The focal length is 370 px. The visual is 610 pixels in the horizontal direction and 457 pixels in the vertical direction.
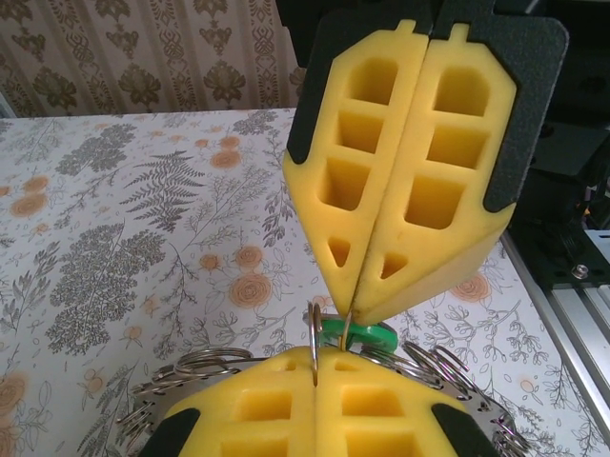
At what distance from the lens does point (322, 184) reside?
85 millimetres

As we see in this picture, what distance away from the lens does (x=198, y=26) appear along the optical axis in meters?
0.548

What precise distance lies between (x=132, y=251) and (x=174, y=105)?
1.155ft

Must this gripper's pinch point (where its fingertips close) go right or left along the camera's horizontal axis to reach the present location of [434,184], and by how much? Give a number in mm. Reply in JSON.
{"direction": "right", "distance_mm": 24}

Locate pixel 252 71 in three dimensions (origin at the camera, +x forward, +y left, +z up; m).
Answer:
(0.598, 0.091, 0.255)

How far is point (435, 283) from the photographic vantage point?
0.081 meters

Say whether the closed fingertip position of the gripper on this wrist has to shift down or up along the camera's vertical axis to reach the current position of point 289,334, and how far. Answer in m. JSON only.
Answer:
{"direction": "down", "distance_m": 0.055}

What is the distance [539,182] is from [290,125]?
1.101 feet

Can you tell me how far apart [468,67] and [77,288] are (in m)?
0.386

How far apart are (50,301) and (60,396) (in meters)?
0.100

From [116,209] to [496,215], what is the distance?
1.450 feet

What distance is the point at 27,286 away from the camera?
35.5 cm

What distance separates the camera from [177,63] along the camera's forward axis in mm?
587

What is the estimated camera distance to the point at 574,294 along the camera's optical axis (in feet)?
1.099

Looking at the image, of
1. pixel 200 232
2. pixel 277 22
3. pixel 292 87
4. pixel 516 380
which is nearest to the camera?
pixel 516 380

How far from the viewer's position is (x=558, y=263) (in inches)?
13.75

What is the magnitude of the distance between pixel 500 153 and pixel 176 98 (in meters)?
0.650

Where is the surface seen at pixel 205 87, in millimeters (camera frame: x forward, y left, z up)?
(616, 171, 237)

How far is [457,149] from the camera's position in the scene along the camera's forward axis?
3.10 inches

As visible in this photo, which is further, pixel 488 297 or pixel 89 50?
pixel 89 50

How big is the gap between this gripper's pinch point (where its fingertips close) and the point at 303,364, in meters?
0.015

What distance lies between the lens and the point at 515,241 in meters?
0.378

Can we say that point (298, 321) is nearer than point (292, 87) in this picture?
Yes

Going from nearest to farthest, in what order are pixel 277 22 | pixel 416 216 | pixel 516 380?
pixel 416 216 → pixel 516 380 → pixel 277 22

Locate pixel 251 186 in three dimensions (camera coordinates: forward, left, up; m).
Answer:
(0.453, 0.070, 0.052)

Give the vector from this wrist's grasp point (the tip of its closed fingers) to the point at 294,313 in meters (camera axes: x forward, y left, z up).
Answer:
(0.234, 0.013, -0.040)

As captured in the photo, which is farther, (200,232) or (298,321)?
(200,232)
